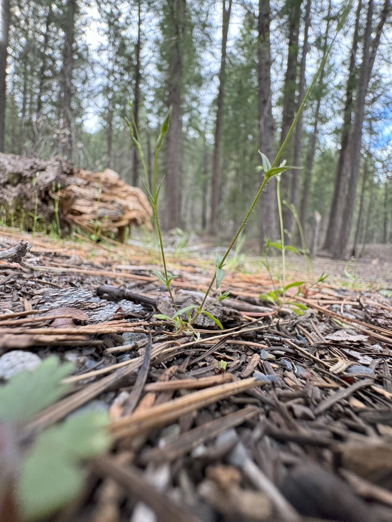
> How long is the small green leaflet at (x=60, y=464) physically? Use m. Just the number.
0.023
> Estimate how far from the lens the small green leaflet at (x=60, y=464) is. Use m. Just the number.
0.056
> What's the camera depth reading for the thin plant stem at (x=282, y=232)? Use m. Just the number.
0.183
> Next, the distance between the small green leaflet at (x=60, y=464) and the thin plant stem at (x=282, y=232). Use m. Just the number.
0.156
